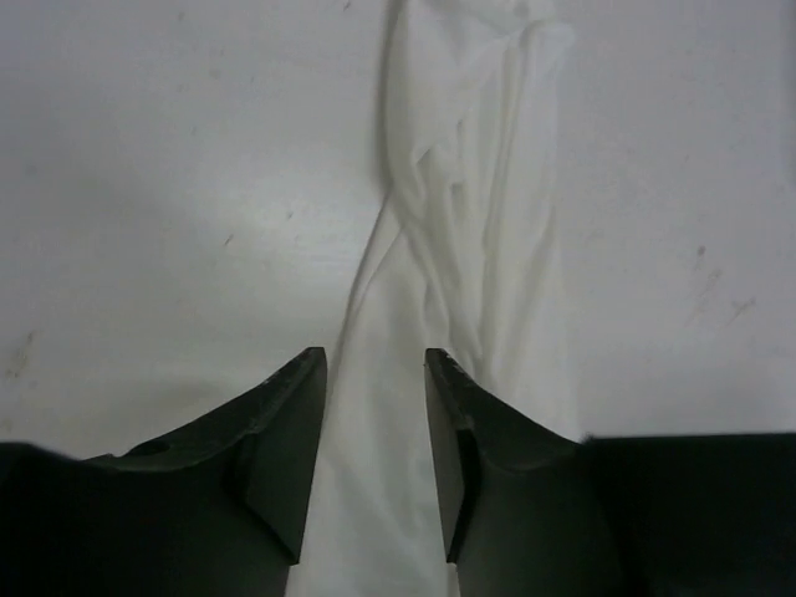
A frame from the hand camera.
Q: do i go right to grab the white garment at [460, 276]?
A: yes
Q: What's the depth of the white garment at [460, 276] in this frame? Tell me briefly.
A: 0.264 meters from the camera.
